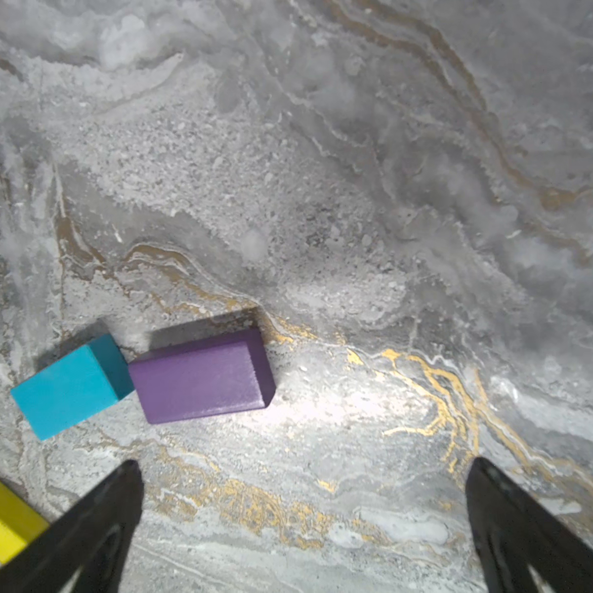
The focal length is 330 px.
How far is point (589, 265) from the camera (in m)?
0.12
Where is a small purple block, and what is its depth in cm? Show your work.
Position in the image: (202, 377)
Opposite edges: (138, 394), (269, 365)
Size in pixels = sqrt((269 - 138)^2 + (394 - 365)^2) = 134 px
Physical size: about 6.2 cm
Distance = focal length * physical size / size in pixels = 330 * 6.2 / 134 = 15.3 cm
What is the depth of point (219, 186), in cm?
14.0
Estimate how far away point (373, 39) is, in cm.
11.8
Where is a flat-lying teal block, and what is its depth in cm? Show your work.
Position in the image: (83, 381)
Opposite edges: (26, 417), (124, 359)
Size in pixels = sqrt((124 - 26)^2 + (417 - 359)^2) = 114 px
Physical size: about 6.0 cm
Distance = focal length * physical size / size in pixels = 330 * 6.0 / 114 = 17.4 cm
